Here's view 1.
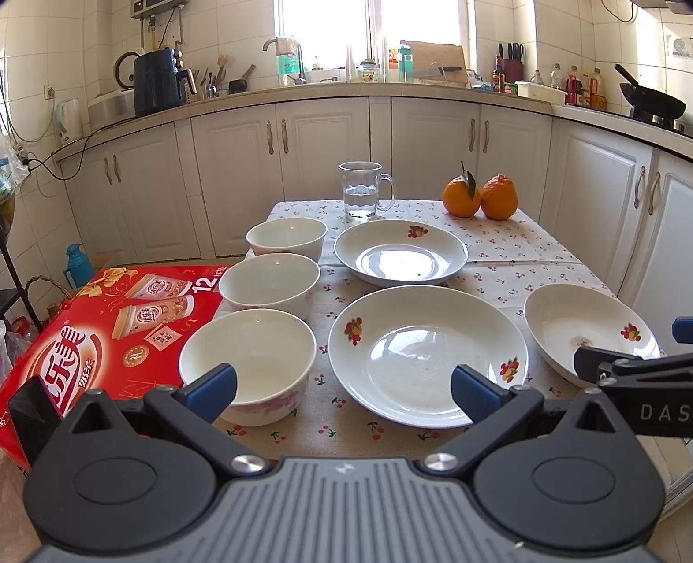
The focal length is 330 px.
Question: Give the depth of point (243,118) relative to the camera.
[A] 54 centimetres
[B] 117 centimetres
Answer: B

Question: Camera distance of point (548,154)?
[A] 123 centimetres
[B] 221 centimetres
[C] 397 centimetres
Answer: A

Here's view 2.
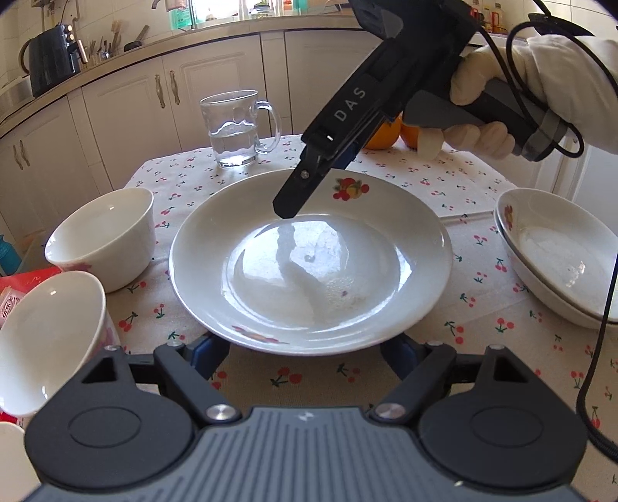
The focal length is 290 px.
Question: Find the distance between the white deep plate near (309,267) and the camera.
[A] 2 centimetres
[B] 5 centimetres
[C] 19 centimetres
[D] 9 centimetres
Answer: C

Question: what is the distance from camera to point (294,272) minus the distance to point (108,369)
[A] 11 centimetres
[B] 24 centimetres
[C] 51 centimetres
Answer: A

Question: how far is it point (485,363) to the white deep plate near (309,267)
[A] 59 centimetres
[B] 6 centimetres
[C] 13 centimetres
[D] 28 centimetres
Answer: C

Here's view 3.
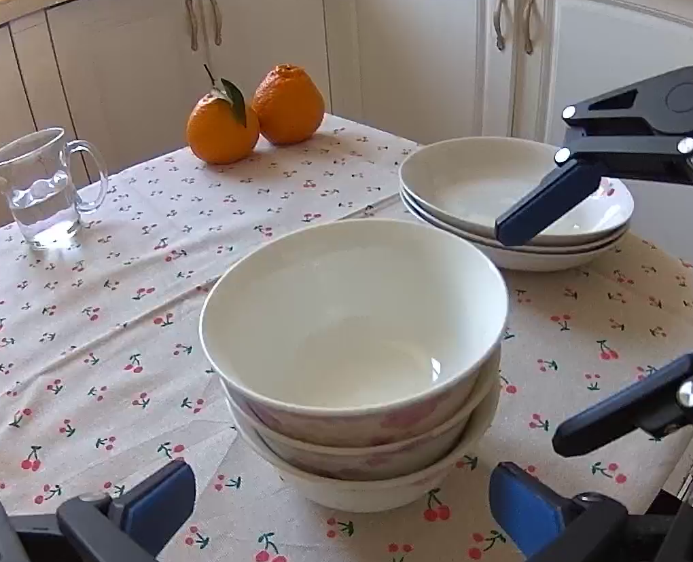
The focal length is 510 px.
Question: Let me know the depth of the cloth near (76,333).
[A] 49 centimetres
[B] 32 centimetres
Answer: B

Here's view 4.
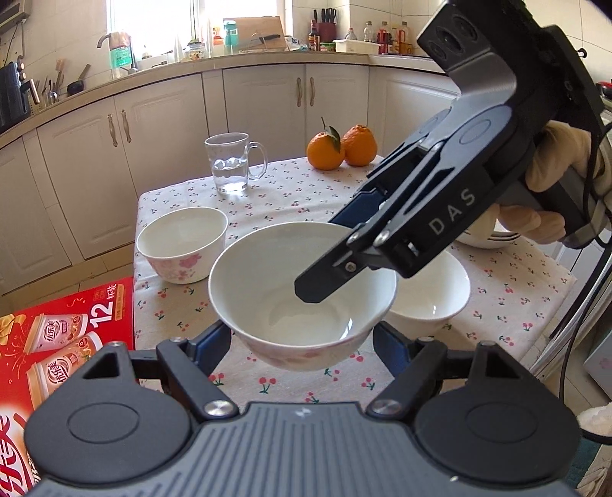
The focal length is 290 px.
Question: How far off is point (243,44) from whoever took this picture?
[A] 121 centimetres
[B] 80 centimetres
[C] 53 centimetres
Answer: A

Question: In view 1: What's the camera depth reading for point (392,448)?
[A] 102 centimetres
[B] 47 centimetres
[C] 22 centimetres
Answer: C

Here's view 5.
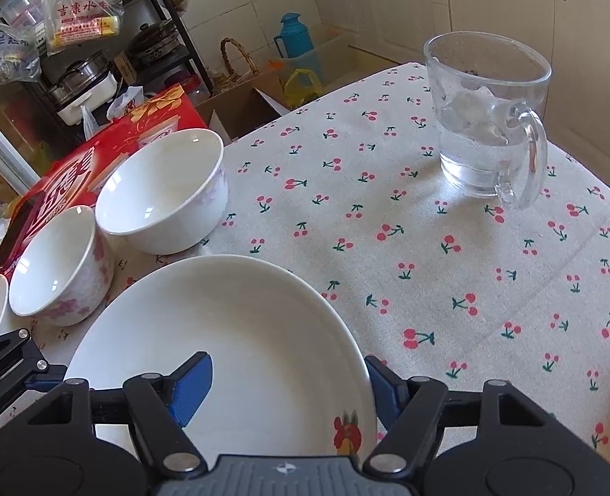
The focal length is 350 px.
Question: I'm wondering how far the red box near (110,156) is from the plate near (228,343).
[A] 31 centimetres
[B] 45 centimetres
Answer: B

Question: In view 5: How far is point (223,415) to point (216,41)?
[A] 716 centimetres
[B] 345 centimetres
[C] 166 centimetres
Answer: C

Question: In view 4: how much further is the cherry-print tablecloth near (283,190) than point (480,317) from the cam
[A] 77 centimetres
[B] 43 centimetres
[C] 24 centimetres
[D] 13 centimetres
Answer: C

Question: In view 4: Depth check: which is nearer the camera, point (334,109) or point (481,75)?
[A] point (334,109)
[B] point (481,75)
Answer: B

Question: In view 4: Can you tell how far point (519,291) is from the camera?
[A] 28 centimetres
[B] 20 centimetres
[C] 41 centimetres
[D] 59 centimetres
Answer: A

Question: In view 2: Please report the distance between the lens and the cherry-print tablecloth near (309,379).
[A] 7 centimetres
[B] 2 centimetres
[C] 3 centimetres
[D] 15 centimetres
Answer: D

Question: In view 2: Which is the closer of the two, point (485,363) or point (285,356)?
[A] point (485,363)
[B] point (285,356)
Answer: A

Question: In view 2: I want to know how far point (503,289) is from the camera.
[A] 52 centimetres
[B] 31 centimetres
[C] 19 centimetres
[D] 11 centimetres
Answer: C

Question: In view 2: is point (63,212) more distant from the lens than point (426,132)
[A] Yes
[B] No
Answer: A

